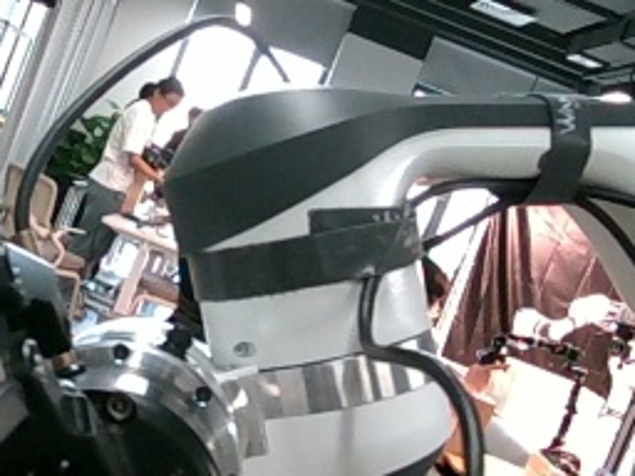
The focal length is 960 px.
* **camera-to-pixel [271, 306] distance (centimeters):** 40.2
* **far object pixel [417, 420] vs pixel [58, 392]:** pixel [417, 420]
* **pixel [130, 462] depth from viewpoint (centimeters):** 27.4
